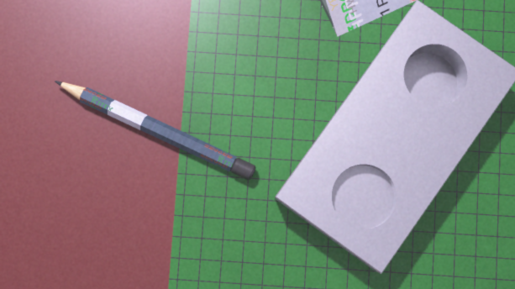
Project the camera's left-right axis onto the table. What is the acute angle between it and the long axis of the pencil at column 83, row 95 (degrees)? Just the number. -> 25
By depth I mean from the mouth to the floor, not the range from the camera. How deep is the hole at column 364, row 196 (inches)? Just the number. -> 0.2
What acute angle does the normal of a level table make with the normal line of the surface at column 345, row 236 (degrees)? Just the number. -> 0
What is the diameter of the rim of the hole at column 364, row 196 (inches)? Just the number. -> 1.2
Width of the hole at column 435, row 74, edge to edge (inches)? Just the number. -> 1.2
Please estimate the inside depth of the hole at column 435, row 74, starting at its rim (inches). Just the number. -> 0.6
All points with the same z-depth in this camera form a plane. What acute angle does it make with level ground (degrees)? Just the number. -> 7
